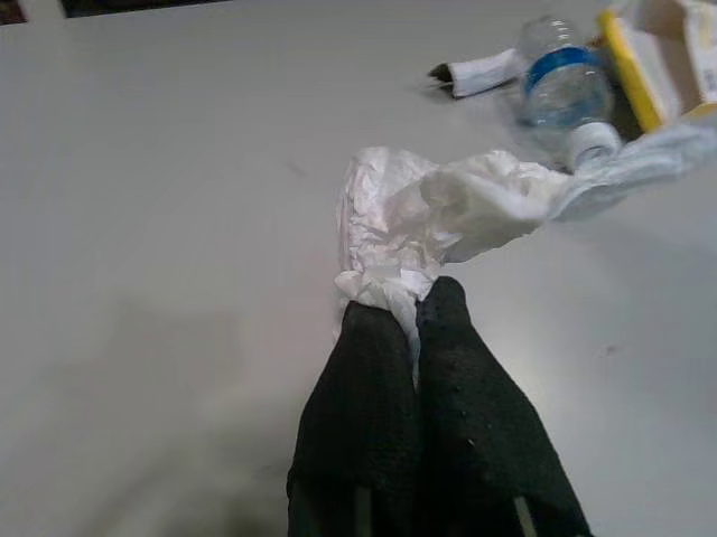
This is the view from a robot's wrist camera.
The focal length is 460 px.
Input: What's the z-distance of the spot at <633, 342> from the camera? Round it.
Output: 7 inches.
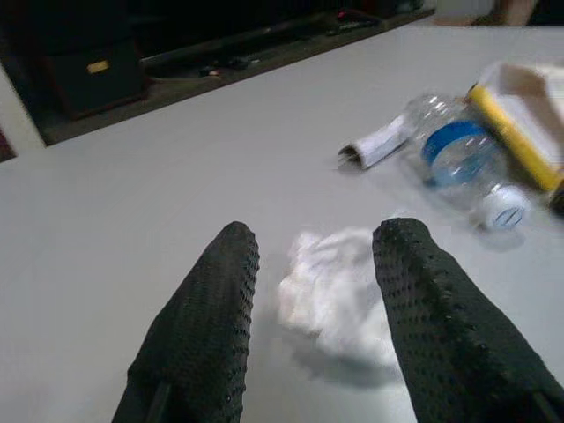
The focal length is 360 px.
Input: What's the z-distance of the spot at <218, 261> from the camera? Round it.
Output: 3 inches.
